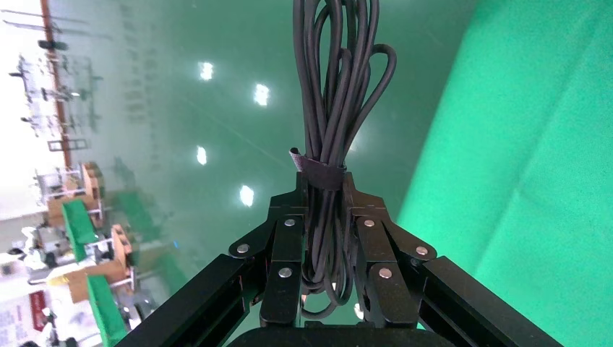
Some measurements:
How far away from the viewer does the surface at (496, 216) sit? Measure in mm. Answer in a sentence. The camera sees the surface at (496, 216) at a depth of 360 mm.
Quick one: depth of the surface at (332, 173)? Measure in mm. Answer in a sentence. The surface at (332, 173) has a depth from the camera of 146 mm.
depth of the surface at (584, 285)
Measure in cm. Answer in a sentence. From the lens, the surface at (584, 285) is about 31.4 cm away.
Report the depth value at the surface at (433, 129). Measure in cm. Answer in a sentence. The z-distance from the camera to the surface at (433, 129) is 39.3 cm.
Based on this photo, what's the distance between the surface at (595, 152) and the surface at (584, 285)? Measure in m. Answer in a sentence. The 3D distance between the surface at (595, 152) and the surface at (584, 285) comes to 0.135 m.
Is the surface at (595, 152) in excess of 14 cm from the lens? yep
